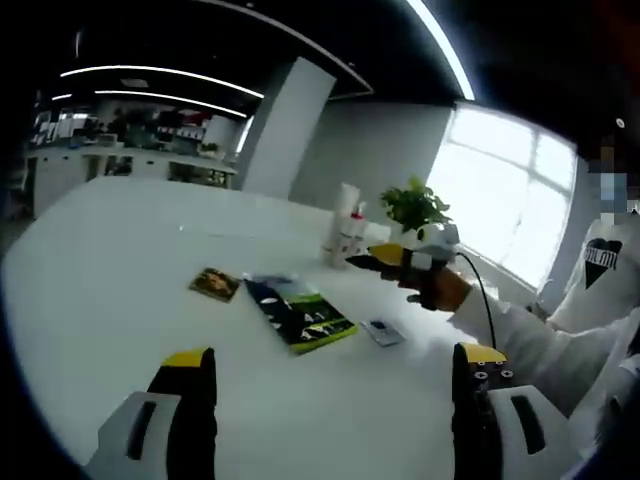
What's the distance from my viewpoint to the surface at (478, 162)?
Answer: 72.3 inches
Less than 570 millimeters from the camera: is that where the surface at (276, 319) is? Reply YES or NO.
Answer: YES
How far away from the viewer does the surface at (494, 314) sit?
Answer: 10.5 inches
